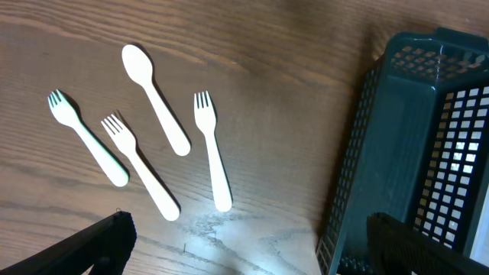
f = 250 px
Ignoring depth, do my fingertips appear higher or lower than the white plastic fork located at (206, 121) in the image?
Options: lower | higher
lower

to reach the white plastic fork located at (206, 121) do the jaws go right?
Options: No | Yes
No

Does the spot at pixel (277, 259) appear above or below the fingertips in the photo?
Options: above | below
below

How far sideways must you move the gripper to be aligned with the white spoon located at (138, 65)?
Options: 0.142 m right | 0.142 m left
0.142 m left

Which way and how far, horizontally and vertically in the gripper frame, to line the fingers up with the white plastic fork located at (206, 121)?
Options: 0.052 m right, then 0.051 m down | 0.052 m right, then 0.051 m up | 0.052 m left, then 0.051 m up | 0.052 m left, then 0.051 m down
0.052 m left, then 0.051 m down

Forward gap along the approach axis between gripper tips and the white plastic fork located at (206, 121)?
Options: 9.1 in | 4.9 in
9.1 in

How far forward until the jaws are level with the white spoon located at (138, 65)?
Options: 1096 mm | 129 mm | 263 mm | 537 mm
263 mm

